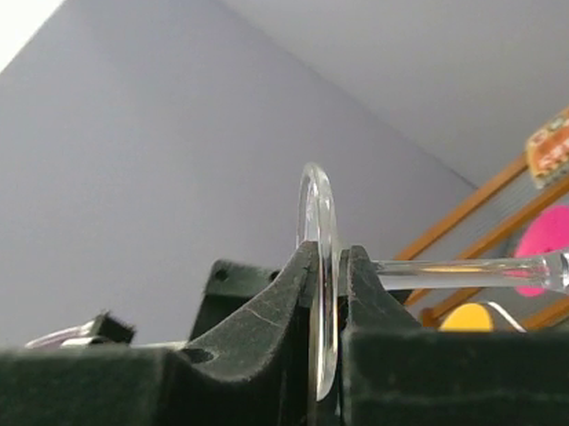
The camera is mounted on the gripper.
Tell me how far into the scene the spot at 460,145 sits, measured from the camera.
37.6 inches
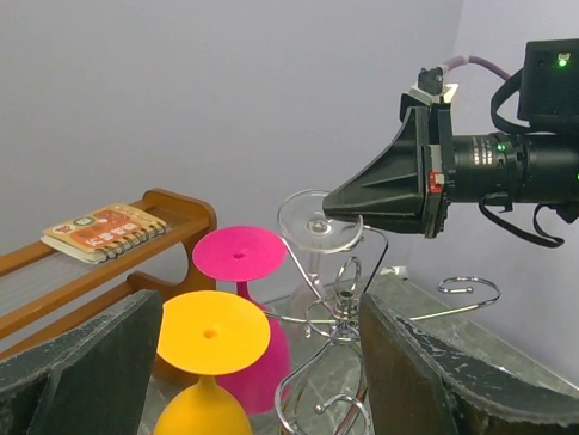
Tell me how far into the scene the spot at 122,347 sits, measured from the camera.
4.3 inches
